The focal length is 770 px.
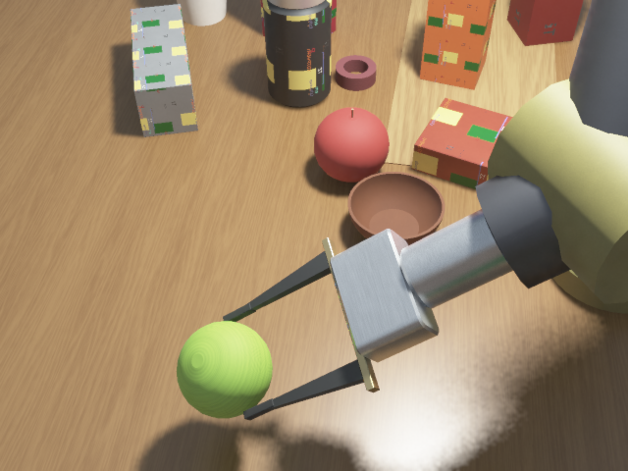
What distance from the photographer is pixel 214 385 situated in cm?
56.3

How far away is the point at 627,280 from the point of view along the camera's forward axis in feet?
1.564

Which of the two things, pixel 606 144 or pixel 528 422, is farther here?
pixel 528 422

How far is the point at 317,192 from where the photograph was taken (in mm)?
856

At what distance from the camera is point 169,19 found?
980 millimetres

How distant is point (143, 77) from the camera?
2.932 feet

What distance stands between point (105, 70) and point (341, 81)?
0.315 metres

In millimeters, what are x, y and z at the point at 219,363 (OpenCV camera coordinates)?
(-69, 94, 564)

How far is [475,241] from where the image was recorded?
1.664 ft

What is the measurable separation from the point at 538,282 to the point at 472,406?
20.2 centimetres

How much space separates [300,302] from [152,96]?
0.314 m

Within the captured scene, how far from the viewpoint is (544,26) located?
1032mm

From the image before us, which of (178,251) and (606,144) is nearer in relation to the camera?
(606,144)

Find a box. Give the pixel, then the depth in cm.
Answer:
(162,71), 90.2 cm

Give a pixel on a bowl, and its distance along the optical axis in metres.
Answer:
(395, 205), 0.832 metres

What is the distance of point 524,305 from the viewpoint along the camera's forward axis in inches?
29.31

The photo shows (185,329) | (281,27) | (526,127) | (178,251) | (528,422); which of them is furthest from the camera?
(281,27)

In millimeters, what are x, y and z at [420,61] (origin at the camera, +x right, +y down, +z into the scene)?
(142, -232, 1028)

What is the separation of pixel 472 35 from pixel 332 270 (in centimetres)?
48.6
